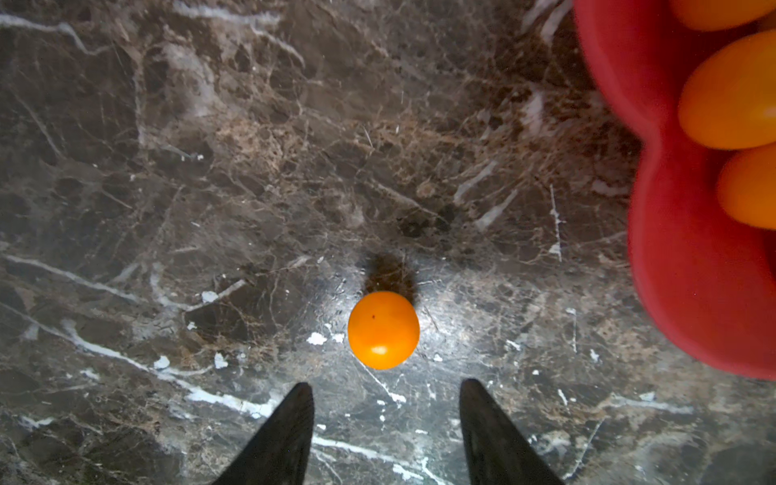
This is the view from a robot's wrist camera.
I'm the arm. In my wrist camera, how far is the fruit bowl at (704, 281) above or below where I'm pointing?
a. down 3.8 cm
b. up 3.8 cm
b

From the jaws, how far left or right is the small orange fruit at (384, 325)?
left 0.2 cm

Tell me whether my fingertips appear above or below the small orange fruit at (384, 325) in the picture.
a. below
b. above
a

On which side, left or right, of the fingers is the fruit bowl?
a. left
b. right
b

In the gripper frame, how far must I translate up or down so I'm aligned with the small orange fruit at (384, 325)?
up 0.6 cm

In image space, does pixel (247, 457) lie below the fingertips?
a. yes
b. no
a

